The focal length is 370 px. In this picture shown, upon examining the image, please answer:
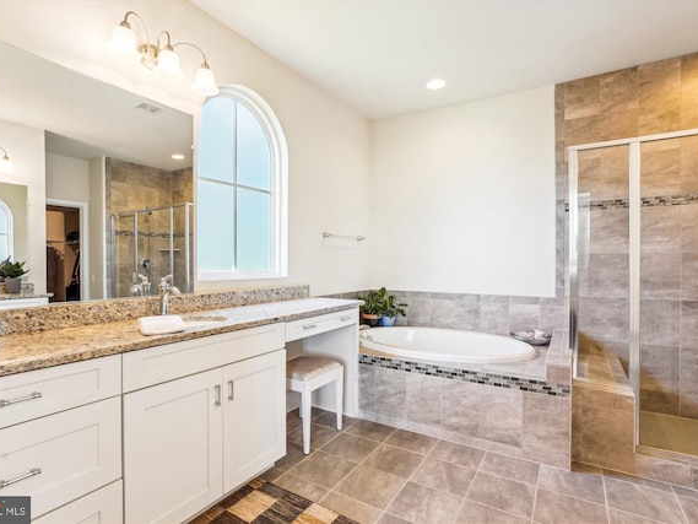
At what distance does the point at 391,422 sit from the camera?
2633mm

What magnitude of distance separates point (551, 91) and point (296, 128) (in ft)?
7.06

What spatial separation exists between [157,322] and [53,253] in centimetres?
55

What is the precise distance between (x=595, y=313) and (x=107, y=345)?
11.0 ft

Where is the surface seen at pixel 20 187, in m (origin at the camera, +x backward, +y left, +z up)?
(-1.46, 1.35, 0.31)

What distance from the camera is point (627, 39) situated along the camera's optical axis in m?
2.48

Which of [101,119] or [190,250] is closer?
[101,119]

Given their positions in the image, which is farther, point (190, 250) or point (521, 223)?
point (521, 223)

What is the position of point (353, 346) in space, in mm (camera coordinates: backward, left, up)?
(-2733, -34, -631)

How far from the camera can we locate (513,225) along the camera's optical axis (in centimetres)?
327

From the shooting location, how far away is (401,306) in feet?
12.1

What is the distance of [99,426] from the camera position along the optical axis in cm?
122

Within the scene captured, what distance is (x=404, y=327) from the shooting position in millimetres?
3574

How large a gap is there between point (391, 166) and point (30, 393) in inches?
134

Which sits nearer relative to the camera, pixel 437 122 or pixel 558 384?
pixel 558 384

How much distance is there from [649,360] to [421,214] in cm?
218

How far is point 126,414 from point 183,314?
0.78 m

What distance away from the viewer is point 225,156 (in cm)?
253

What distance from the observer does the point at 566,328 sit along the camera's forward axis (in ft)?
9.94

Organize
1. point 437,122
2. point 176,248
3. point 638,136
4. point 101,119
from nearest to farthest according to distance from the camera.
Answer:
point 101,119 < point 176,248 < point 638,136 < point 437,122

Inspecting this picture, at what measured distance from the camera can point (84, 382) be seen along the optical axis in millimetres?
1176

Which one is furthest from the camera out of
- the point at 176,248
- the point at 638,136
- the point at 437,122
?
the point at 437,122

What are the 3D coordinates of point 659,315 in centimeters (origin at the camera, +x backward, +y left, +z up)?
(-289, -239, -41)
